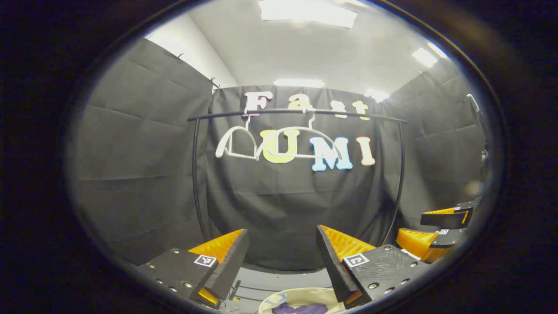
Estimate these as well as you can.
> Find the real distance, not the image one, between point [209, 150] and point [296, 147]. (Unit: centimetres) A rough figure will do. Leave out the unit.
78
> Where along the depth axis is point [331, 182], counting from the camera (centimetres)? A rough figure will do. Leave out the unit.
102
> Which is the closer of the two, point [296, 147] or point [276, 189]?
point [276, 189]
> Could you check which is nearer to the camera, point [317, 72] or point [182, 175]?
point [182, 175]
> Does the gap between the lens and point [209, 150] exceed 63 centimeters?
Yes.
> Not the pixel distance, the real one: how far is point [276, 189] from point [182, 175] (centimetres)? A rough figure will do. Leave out the unit.
75
> Estimate the camera's range to point [319, 141]. (Unit: centimetres) A rough figure will do. Leave out the unit.
115
